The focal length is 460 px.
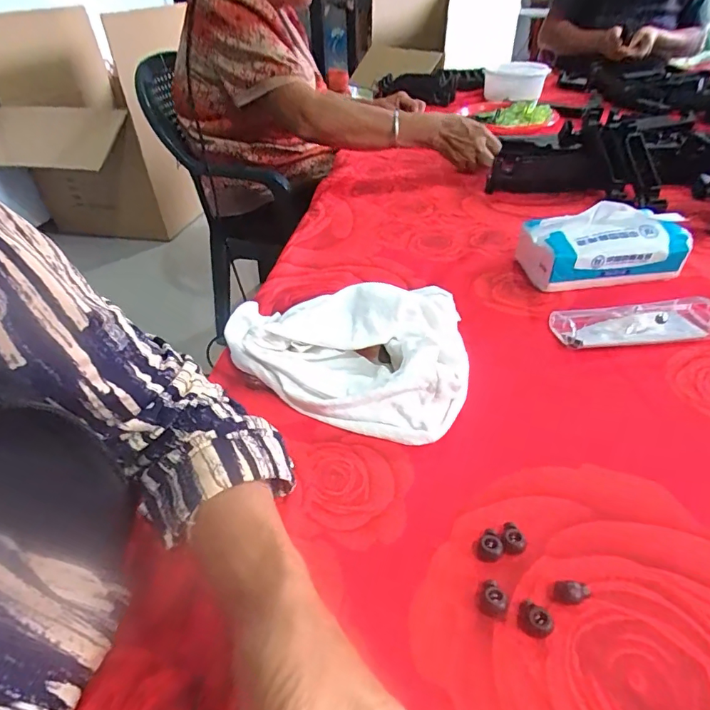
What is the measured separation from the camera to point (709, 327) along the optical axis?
44.0cm

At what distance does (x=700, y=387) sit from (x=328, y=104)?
699 mm

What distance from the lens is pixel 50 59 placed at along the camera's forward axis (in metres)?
1.689

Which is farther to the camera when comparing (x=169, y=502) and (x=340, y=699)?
(x=169, y=502)

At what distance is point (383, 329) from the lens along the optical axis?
1.374ft

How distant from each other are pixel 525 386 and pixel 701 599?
0.643 feet

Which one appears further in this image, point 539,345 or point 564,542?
point 539,345

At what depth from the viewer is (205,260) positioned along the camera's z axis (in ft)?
5.678

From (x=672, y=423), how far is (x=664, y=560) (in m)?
0.120

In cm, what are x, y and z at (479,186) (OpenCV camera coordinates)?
(20.7, -28.1, 76.5)

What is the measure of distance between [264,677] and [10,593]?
117mm

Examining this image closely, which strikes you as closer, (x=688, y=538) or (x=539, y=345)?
(x=688, y=538)

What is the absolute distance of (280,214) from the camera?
0.968m

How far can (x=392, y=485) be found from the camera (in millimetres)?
340

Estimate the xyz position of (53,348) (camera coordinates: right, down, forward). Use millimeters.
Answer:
(-155, -3, 236)

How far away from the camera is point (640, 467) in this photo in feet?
1.091

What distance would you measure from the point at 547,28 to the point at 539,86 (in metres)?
0.644

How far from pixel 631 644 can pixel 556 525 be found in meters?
0.073

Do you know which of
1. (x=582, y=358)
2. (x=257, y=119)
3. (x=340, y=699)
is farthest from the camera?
(x=257, y=119)

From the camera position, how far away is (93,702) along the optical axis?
0.242 metres

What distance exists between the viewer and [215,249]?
1.079m

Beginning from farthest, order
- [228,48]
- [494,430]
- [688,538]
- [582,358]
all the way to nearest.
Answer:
[228,48], [582,358], [494,430], [688,538]

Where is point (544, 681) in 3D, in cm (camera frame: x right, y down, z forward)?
(10.0, 17.2, 24.2)
